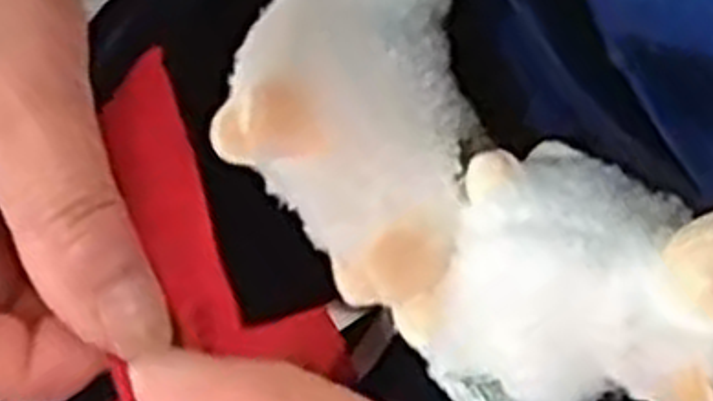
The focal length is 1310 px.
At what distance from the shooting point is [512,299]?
33.8cm

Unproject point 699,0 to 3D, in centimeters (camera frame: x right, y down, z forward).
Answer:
(8.0, -4.7, 30.6)

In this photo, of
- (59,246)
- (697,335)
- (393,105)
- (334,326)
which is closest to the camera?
(59,246)

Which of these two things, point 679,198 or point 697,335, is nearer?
point 697,335

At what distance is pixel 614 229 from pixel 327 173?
7.9cm

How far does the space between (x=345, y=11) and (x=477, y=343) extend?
0.095 metres

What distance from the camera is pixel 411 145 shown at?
0.351 meters

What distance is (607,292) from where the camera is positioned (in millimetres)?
326

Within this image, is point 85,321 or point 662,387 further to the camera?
point 662,387

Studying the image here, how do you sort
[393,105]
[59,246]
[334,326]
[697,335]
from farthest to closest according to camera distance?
[334,326]
[393,105]
[697,335]
[59,246]

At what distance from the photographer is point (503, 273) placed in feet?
1.114

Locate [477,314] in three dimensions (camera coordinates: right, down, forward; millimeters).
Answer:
(32, 30, 347)

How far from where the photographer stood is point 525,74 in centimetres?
37.8

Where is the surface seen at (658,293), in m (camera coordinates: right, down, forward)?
(0.074, 0.023, 0.320)

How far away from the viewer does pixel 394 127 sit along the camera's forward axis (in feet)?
1.144

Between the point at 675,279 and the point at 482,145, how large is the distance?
73mm

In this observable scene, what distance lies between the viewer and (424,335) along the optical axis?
366 mm

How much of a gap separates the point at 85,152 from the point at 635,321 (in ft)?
0.472

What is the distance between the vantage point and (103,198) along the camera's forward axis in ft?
0.850

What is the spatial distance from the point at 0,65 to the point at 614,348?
0.541 feet

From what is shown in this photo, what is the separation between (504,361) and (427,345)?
2.9cm

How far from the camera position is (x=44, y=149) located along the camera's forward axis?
255 millimetres
